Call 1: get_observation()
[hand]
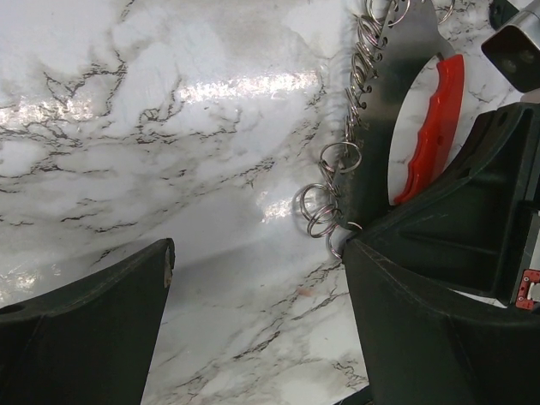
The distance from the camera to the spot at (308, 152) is 19 centimeters.
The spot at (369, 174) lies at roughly 21 centimeters from the camera.
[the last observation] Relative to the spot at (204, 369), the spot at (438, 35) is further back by 4 centimeters.
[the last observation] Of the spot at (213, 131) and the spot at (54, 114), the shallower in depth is the spot at (54, 114).
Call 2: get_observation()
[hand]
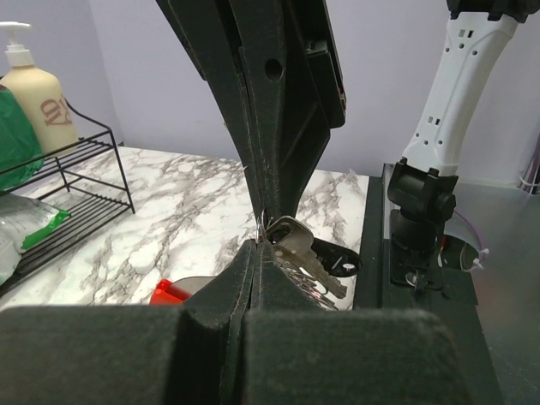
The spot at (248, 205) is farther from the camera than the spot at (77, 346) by 64 centimeters.
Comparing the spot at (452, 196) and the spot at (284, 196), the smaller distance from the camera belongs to the spot at (284, 196).
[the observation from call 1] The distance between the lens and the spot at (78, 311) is 8 centimeters.
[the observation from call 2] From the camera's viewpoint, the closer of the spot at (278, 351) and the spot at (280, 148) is the spot at (278, 351).
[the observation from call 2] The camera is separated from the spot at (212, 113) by 87 centimeters.
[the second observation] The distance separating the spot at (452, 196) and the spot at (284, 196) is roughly 38 centimeters.
